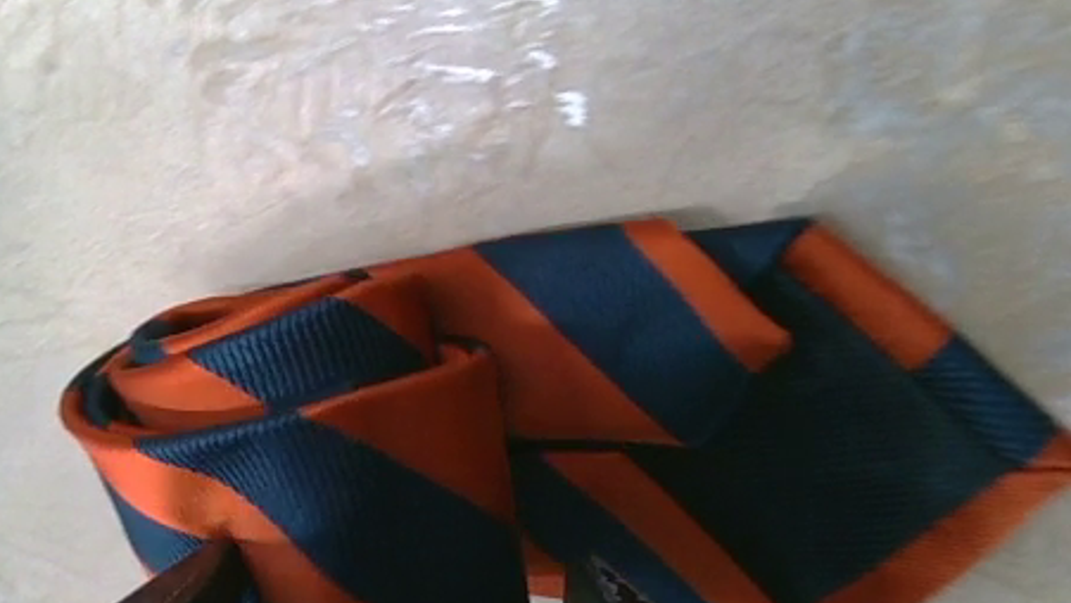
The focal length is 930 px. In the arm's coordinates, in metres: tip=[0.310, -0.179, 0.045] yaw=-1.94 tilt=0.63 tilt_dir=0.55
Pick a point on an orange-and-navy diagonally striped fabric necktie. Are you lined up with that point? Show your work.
Orange-and-navy diagonally striped fabric necktie: pixel (388, 530)
Going straight down, the gripper lands at: (398, 571)
Offset right in the picture: about 0.005 m
Offset up in the picture: about 0.016 m
Picture right, in the arm's axes = (cos(yaw), sin(yaw)) = (cos(-1.94), sin(-1.94)) = (-0.361, -0.933)
Picture up, in the arm's axes = (-sin(yaw), cos(yaw)) = (0.933, -0.361)
Move = offset right * picture right + offset up * picture up = 0.005 * (-0.361, -0.933) + 0.016 * (0.933, -0.361) = (0.013, -0.010) m
Target = tip + move = (0.310, -0.179) + (0.013, -0.010) = (0.323, -0.189) m
Length of the move = sqrt(0.013^2 + (-0.010)^2) = 0.016 m
Lined up (within 0.02 m)? 0.016 < 0.02, so yes
